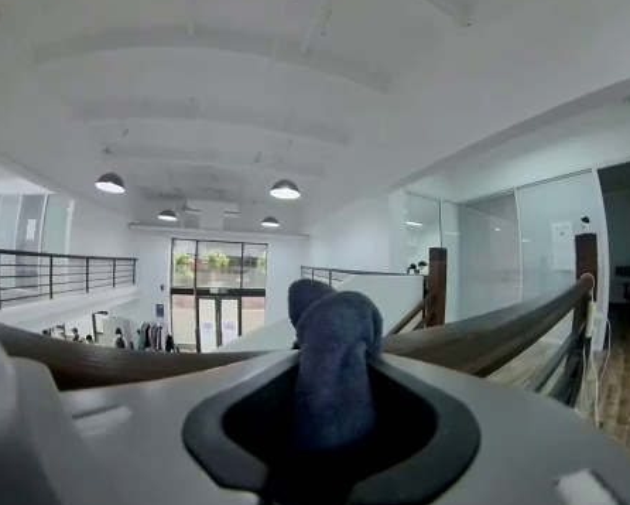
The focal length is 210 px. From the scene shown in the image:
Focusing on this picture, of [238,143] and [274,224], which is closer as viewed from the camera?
[238,143]

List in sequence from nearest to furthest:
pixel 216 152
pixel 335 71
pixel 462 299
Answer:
pixel 335 71
pixel 462 299
pixel 216 152

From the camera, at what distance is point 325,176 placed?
15.579 feet

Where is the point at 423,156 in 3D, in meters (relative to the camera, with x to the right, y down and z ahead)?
(1.144, -1.037, 1.981)

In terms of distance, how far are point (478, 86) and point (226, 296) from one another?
25.767 ft

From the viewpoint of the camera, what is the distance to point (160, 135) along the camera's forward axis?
10.899 ft

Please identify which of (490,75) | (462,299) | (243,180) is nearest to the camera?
(490,75)

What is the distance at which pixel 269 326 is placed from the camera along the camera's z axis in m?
1.551

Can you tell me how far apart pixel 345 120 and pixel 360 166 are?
2.717 ft

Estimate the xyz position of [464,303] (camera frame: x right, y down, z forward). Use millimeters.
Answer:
(2667, 942, 3250)

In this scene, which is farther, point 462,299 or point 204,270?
point 204,270

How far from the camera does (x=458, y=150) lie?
1.554 m

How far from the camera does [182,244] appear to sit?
21.715ft

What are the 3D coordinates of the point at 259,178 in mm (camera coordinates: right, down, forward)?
(-1412, -1823, 5106)

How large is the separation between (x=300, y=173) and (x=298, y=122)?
138.4 cm

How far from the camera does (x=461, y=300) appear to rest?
3.319 meters

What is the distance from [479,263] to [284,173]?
4.329 meters

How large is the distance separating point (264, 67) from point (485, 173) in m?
3.692

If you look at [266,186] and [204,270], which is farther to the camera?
[204,270]

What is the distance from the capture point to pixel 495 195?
9.039 feet

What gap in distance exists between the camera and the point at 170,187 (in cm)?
525.4

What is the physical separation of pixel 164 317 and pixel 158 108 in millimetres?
6019

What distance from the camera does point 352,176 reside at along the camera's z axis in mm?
3550
